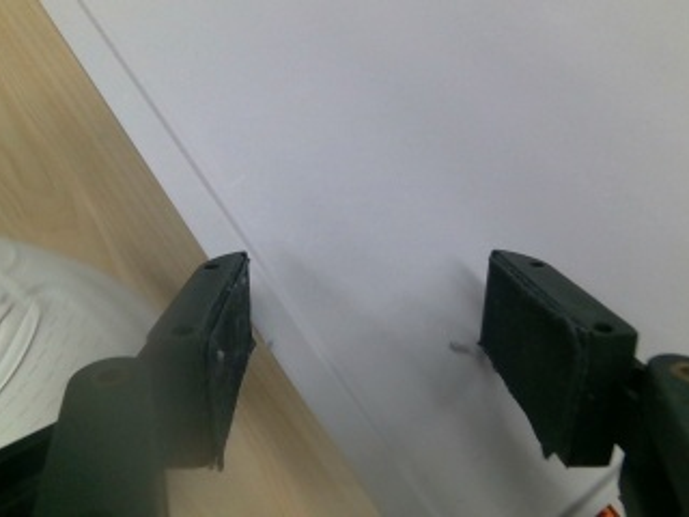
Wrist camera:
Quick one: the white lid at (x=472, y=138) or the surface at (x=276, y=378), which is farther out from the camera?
The more distant is the surface at (x=276, y=378).
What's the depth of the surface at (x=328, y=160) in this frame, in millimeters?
The camera is 104 millimeters from the surface at (x=328, y=160).
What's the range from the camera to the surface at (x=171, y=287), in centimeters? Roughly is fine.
Its depth is about 28 centimeters.
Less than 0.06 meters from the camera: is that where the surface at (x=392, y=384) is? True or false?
False
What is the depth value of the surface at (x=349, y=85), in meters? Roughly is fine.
0.12 meters, roughly.
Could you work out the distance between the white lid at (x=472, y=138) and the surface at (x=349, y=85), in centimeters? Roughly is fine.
That's roughly 3 centimeters.
